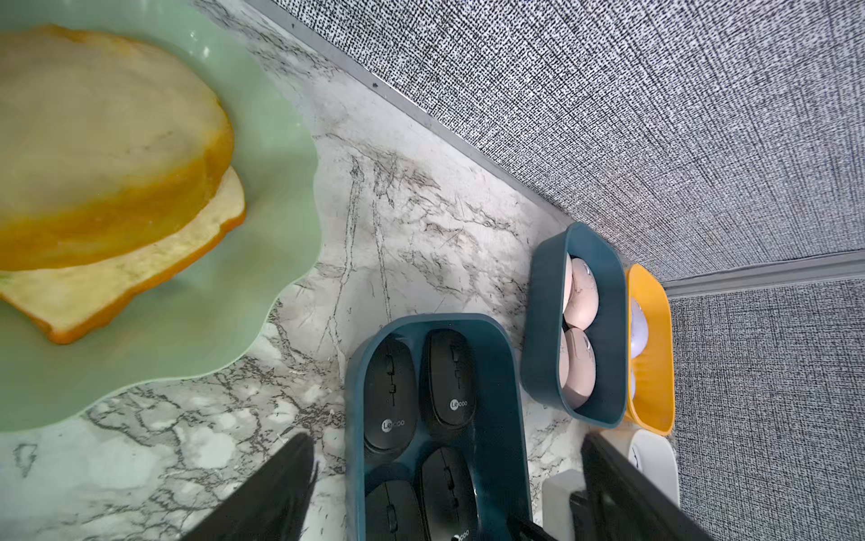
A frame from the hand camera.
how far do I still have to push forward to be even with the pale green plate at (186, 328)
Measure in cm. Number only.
8.7
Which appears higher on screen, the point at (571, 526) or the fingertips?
the fingertips
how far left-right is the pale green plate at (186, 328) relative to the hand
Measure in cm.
left by 15.4
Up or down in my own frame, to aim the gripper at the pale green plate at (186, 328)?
down
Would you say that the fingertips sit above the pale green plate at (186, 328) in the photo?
no
